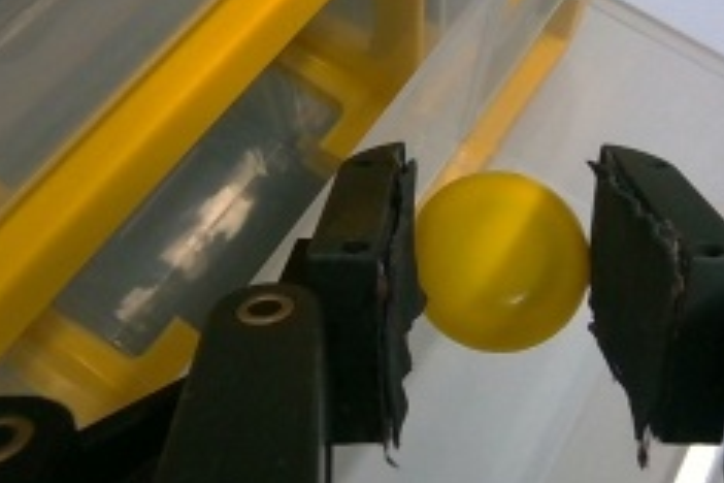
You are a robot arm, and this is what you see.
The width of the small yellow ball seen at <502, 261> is 24 mm.
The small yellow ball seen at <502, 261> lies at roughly 89 mm from the camera.
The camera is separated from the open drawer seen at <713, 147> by 142 mm.
